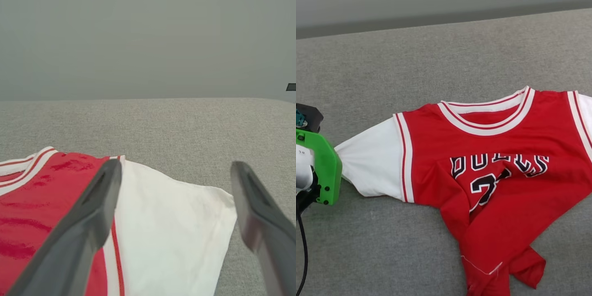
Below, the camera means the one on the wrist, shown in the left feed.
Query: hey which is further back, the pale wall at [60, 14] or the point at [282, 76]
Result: Given the pale wall at [60, 14] and the point at [282, 76], the farther one from the lens is the point at [282, 76].
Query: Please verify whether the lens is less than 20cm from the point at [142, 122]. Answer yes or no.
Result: no
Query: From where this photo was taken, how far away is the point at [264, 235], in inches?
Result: The distance between the lens and the point at [264, 235] is 2.9in.
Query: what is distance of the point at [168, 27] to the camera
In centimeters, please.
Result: Along the camera's viewing axis, the point at [168, 27] is 54.6cm out.
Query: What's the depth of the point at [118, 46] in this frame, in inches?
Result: Looking through the camera, the point at [118, 46] is about 22.5in away.
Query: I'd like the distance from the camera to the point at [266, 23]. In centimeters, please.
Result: Seen from the camera, the point at [266, 23] lies at a depth of 53.8cm.
